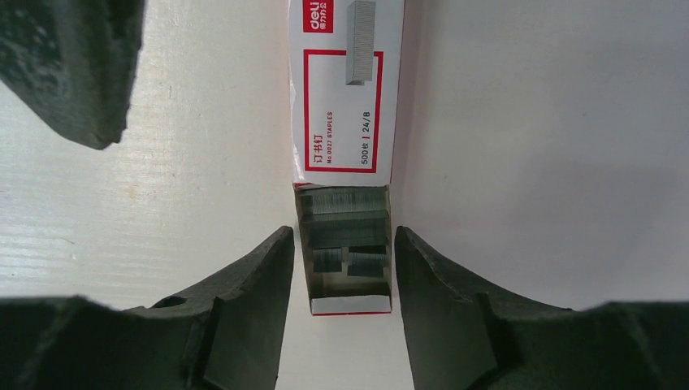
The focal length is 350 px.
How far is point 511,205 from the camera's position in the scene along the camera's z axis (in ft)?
0.504

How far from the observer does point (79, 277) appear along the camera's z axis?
0.165 meters

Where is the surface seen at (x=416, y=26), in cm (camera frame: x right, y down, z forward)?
(2.5, -6.1, 12.6)

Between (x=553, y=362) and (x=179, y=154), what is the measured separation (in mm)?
142

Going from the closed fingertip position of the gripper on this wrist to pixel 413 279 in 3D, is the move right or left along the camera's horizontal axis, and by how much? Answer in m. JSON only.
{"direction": "right", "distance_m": 0.023}

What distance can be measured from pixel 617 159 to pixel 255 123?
151 mm

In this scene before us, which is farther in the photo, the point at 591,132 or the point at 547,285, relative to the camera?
the point at 547,285

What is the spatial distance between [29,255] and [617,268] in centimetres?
27.8

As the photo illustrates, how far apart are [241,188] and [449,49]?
0.099 metres

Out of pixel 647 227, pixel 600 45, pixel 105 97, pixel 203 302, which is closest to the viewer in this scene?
pixel 105 97

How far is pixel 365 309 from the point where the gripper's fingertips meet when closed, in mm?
38

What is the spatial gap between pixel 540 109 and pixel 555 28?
2.9 cm

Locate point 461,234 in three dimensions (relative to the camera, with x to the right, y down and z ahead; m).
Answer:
(0.052, 0.018, 0.159)

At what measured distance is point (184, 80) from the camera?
5.19 inches

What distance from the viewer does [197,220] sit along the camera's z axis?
154mm

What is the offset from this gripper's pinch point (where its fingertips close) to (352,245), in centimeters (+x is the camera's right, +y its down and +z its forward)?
(0.4, 0.4, 0.1)

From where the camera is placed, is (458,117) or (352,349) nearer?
(458,117)

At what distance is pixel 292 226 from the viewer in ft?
0.511

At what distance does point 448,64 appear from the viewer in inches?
5.16

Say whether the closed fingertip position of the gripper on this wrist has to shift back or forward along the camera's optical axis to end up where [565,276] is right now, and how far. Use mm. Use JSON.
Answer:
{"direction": "forward", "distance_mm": 19}

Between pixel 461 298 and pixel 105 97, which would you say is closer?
pixel 105 97

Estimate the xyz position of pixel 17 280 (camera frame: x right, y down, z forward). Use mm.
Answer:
(-157, 41, 165)

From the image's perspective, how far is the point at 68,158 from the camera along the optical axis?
5.61 inches

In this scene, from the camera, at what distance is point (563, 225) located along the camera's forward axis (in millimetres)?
158

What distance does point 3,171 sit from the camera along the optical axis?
14.4cm

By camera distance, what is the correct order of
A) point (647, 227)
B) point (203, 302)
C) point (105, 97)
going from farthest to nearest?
point (647, 227)
point (203, 302)
point (105, 97)
